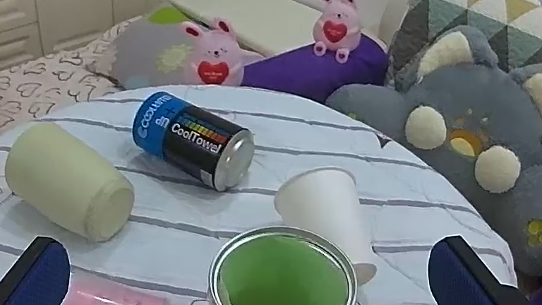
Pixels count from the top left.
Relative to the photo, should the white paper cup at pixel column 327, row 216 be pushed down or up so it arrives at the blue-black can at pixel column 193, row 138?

up

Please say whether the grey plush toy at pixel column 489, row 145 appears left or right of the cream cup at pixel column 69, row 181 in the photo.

right

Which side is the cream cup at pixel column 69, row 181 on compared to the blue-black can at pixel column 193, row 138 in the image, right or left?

left

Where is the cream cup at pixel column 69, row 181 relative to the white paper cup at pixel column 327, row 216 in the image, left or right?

left

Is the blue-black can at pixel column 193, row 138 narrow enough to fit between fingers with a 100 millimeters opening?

yes

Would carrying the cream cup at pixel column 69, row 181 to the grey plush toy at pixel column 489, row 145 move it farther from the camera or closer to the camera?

farther

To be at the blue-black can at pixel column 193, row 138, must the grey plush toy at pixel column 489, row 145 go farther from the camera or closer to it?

closer

